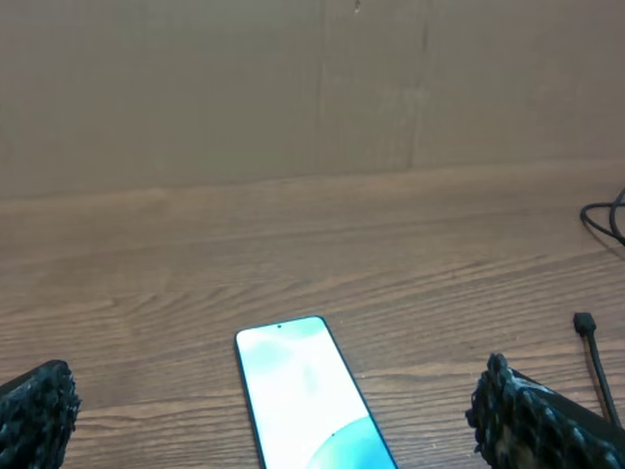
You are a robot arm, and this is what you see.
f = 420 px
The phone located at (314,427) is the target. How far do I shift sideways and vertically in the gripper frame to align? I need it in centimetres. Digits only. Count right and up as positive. 2.1, -15.5
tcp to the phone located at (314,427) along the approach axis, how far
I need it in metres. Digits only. 0.116
